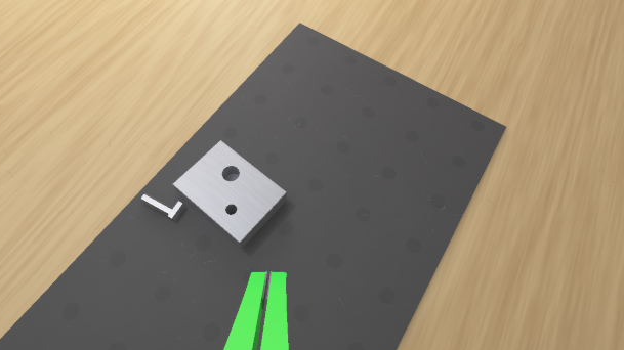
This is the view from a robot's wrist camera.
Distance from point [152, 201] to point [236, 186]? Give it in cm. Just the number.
7

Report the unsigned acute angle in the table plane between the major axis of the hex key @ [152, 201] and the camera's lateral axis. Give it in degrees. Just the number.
27

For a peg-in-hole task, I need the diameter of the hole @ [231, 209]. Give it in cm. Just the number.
1

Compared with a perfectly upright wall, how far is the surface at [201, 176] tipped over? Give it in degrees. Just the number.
90

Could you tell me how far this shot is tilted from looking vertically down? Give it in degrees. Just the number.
26

